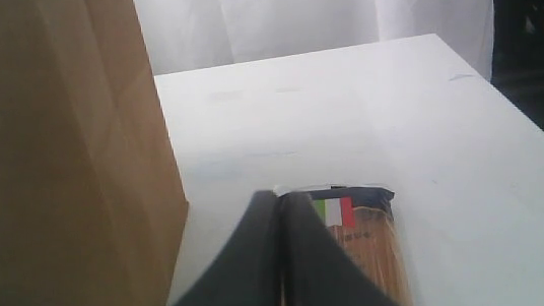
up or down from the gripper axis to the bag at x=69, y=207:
Down.
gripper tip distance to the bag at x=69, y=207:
183 millimetres.
